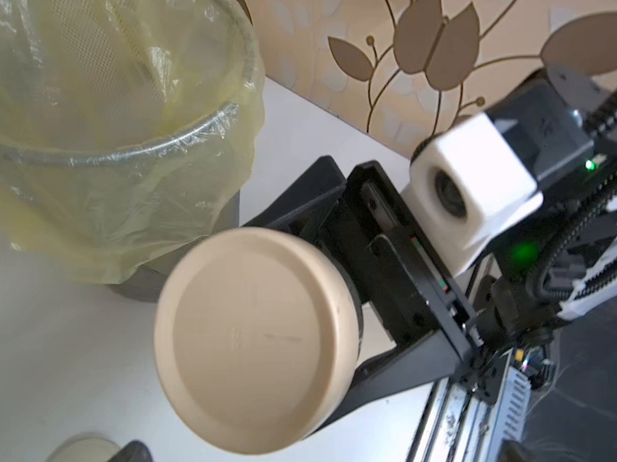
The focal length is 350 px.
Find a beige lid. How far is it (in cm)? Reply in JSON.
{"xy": [258, 335], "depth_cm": 12.8}
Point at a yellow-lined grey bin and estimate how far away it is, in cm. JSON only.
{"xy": [78, 70], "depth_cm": 39.1}
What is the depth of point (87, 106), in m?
0.413
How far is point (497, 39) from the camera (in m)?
0.551
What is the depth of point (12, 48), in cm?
33.5
